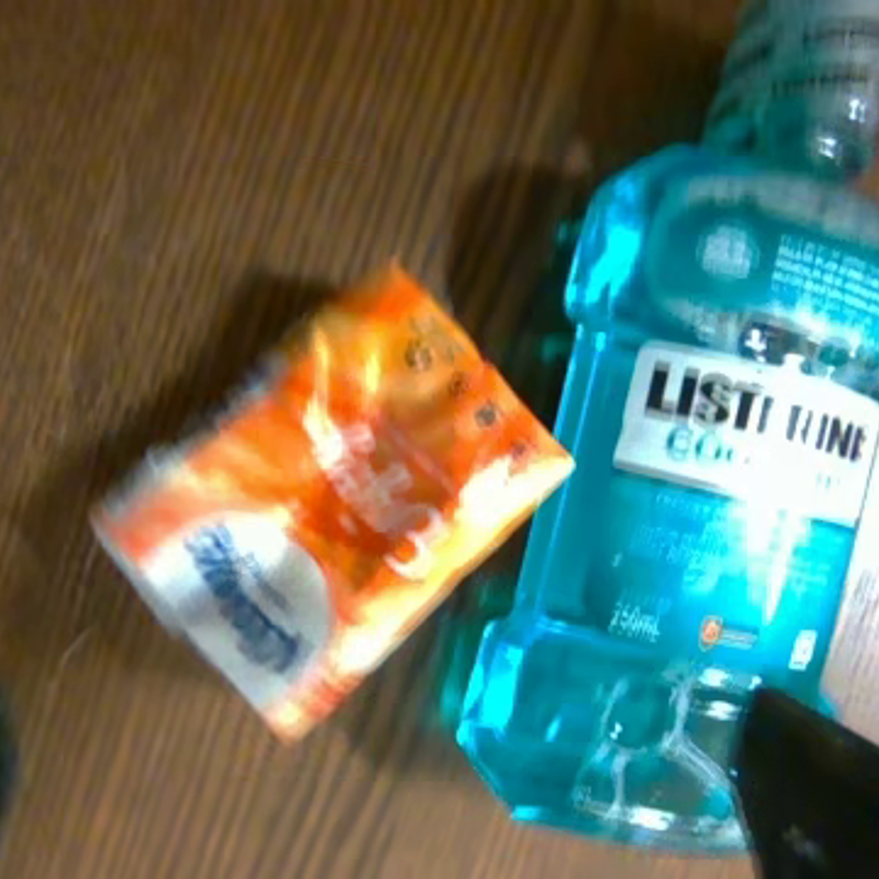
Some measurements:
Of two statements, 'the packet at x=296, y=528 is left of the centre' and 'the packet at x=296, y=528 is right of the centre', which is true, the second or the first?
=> the first
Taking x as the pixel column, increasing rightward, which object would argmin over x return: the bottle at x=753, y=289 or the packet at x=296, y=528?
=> the packet
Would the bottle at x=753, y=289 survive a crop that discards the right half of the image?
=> no
